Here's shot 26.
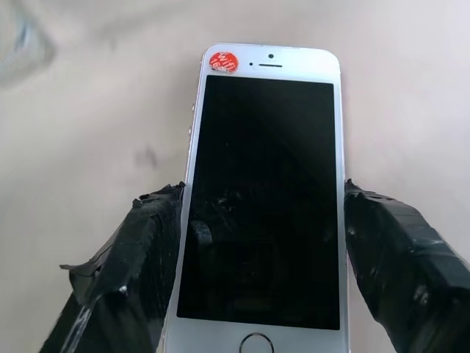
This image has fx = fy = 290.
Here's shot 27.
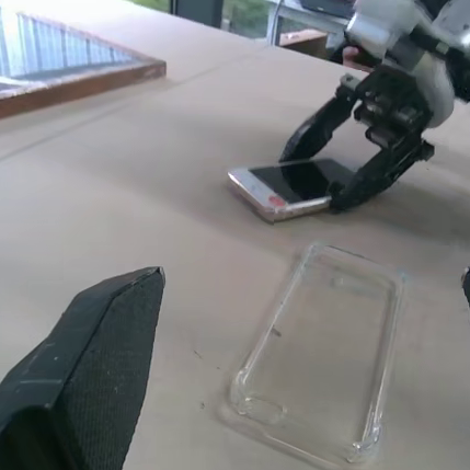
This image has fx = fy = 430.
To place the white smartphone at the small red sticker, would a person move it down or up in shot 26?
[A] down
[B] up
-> [B]
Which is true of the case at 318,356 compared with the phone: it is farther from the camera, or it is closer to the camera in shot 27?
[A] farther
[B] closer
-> [B]
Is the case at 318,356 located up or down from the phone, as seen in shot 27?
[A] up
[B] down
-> [B]
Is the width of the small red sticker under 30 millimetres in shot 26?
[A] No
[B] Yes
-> [B]
